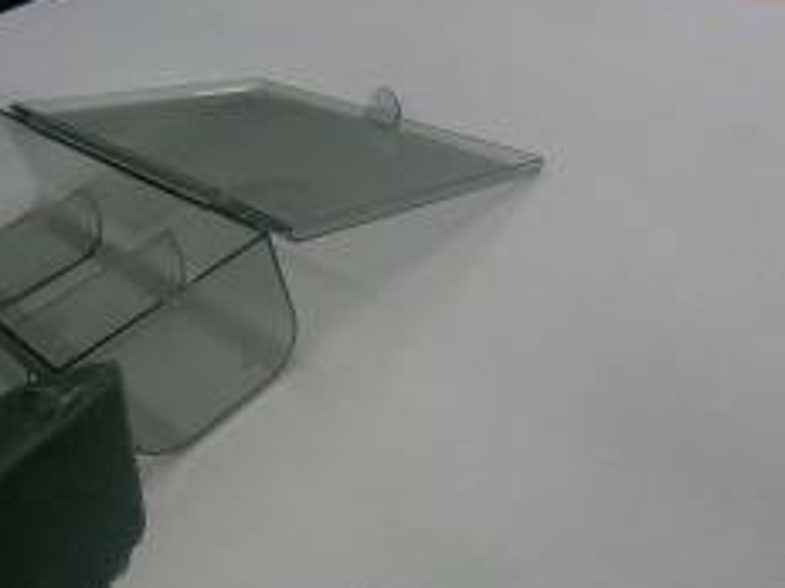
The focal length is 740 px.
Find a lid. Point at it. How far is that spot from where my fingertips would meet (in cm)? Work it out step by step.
Where the fingertips would meet: pixel (501, 447), depth ≈ 11.2 cm
Lid: pixel (297, 161), depth ≈ 31.8 cm
Ahead = object depth − fingertip depth = 31.8 − 11.2 = 20.6 cm
Right of the fingertips ≈ -7.1 cm
Down from the fingertips ≈ -10.8 cm
Total distance = √(ahead² + right² + down²) = √(20.6² + (-7.1)² + (-10.8)²) = 24.3 cm
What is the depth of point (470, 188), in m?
0.272
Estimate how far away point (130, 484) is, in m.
0.080
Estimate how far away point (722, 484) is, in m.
0.178
